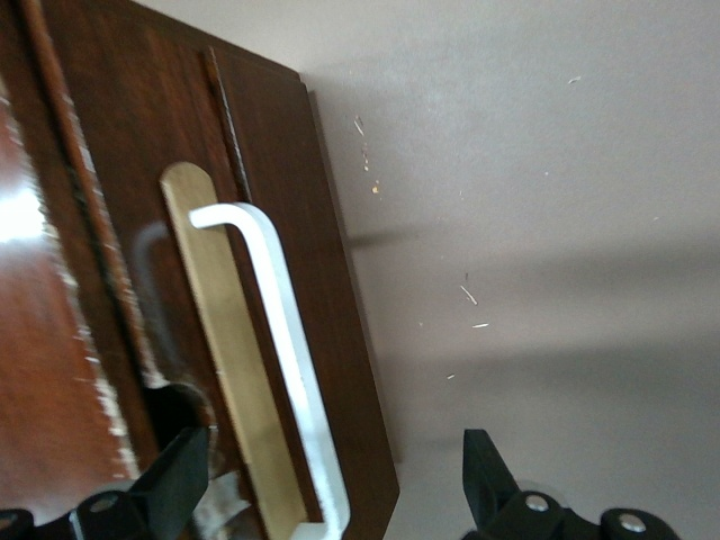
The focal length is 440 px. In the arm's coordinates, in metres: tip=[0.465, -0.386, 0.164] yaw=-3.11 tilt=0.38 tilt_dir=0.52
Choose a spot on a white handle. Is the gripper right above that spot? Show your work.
White handle: pixel (259, 231)
Going straight down, the gripper lands at: (427, 300)
Gap right in the image ≈ -0.037 m
Gap up in the image ≈ 0.076 m
Image right, in the arm's axes = (cos(yaw), sin(yaw)) = (cos(-3.11), sin(-3.11)) = (-1.000, -0.032)
Image up, in the arm's axes = (-sin(yaw), cos(yaw)) = (0.032, -1.000)
Move = gap right × image right + gap up × image up = -0.037 × (-1.000, -0.032) + 0.076 × (0.032, -1.000) = (0.039, -0.075) m
Goal = tip + move = (0.465, -0.386) + (0.039, -0.075) = (0.504, -0.461) m
Length of the move = √(0.039² + (-0.075)²) = 0.085 m
Lined up (within 0.02 m)? 0.085 ≥ 0.02, so no
